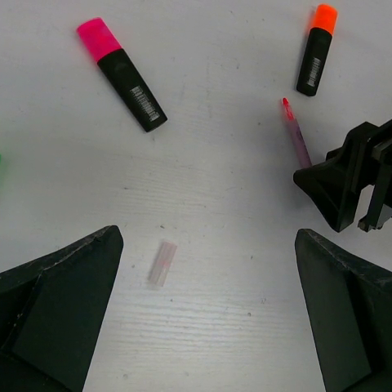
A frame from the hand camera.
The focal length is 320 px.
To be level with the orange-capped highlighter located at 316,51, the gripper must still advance 10.5 in.
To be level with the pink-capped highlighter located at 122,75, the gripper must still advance 7.0 in.
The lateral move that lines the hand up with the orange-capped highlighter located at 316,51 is 4.4 in to the right.
